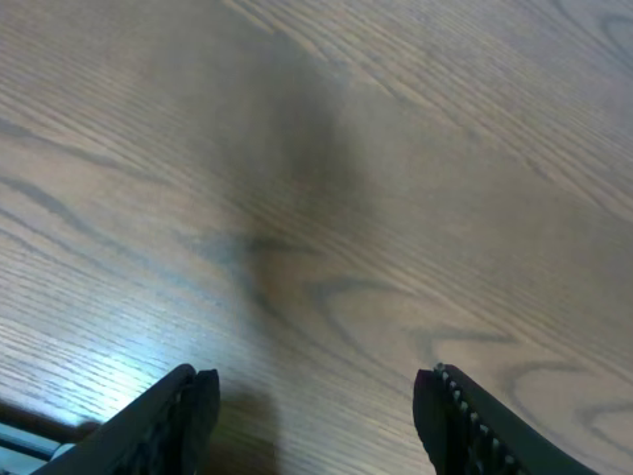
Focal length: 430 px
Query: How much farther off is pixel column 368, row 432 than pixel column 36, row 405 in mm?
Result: Approximately 57 millimetres.
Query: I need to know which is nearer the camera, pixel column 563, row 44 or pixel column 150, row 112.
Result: The closer one is pixel column 150, row 112.
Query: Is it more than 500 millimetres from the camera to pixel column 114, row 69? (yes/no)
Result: no
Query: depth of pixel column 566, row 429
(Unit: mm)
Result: The depth is 421 millimetres.
